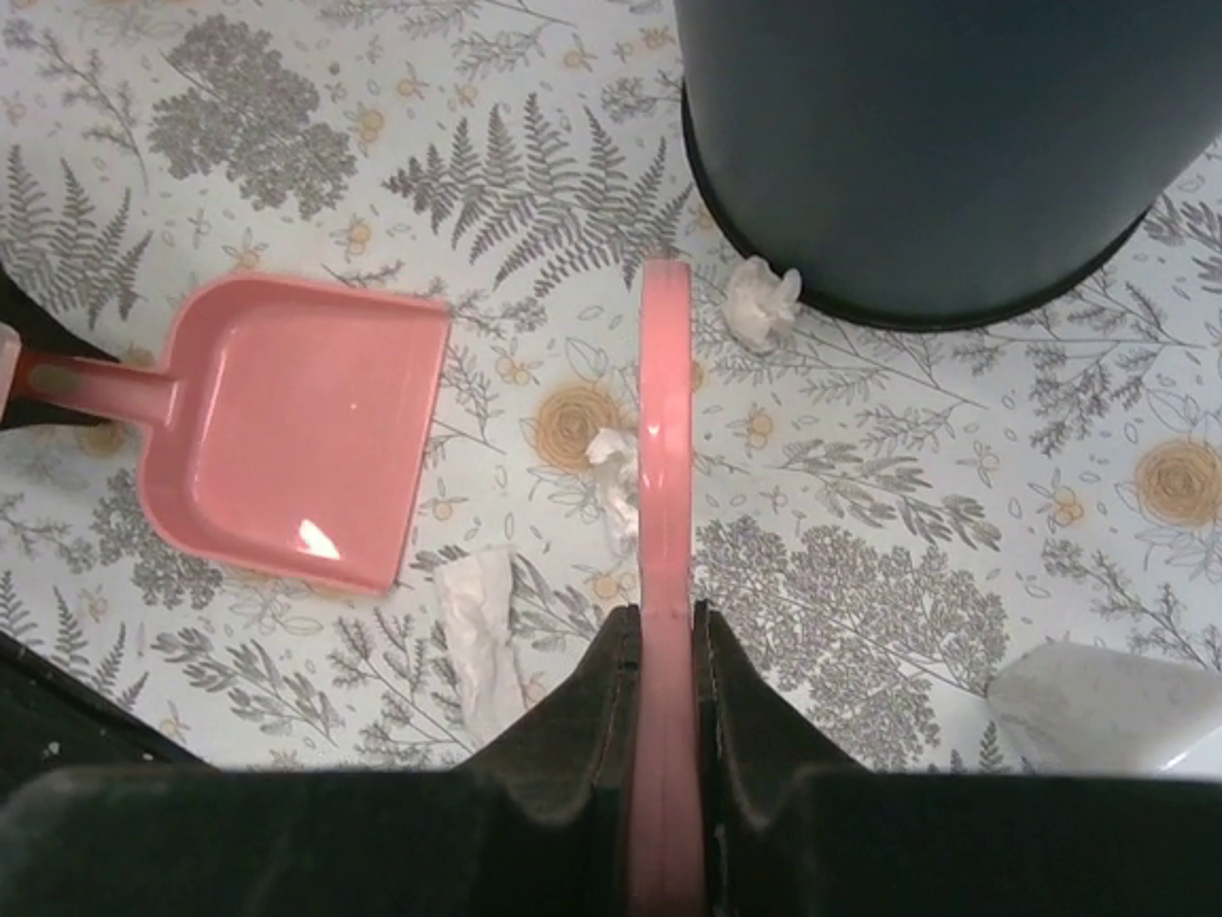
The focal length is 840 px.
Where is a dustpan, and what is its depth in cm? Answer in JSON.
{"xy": [281, 414], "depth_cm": 41.5}
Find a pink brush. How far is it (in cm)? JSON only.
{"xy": [667, 879], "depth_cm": 9.7}
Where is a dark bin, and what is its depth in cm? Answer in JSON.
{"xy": [940, 158], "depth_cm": 24.7}
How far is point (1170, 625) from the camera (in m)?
0.370
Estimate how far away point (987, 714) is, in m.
0.376
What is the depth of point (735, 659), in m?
0.113
